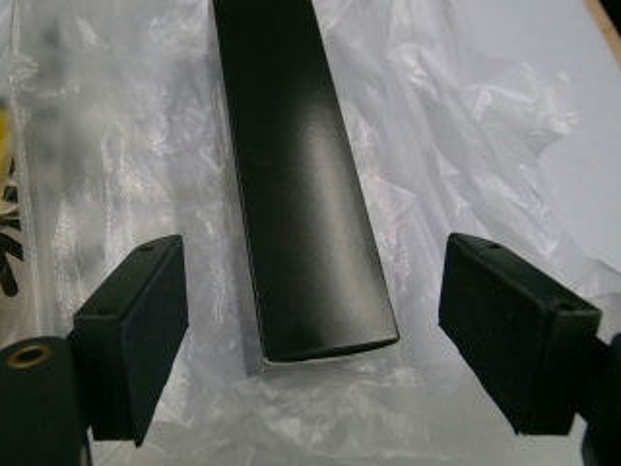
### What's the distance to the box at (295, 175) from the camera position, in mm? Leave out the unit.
160

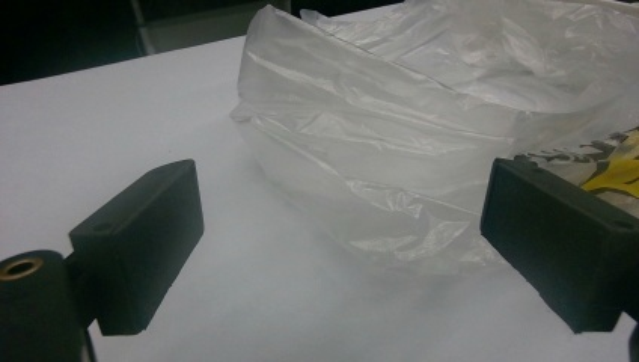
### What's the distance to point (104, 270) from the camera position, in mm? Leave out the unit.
63

